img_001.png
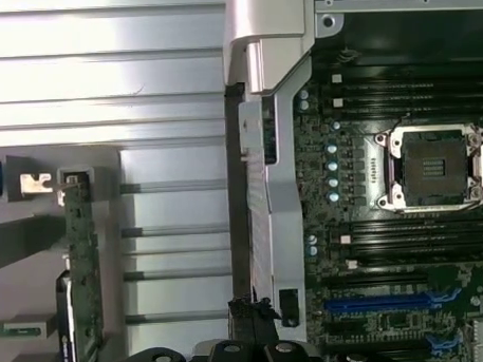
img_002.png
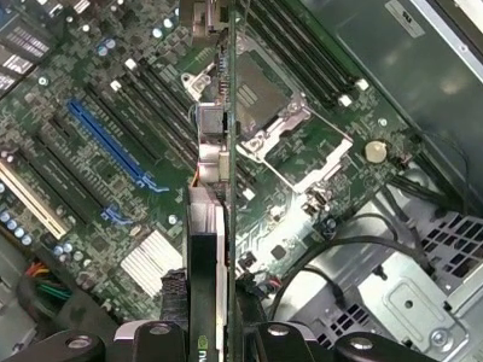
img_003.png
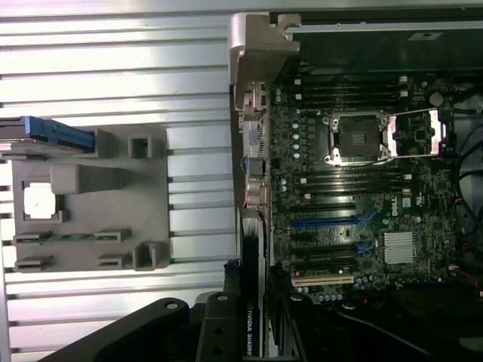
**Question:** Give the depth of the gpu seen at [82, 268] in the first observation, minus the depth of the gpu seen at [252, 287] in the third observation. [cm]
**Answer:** 16.7 centimeters

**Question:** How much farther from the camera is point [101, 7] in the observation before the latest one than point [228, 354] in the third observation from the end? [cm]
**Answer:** 28.1 centimeters

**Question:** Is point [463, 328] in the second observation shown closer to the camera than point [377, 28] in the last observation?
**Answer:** No

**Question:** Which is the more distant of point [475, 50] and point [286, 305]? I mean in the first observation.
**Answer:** Point [475, 50]

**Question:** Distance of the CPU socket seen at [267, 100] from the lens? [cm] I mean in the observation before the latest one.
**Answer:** 41.7 centimeters

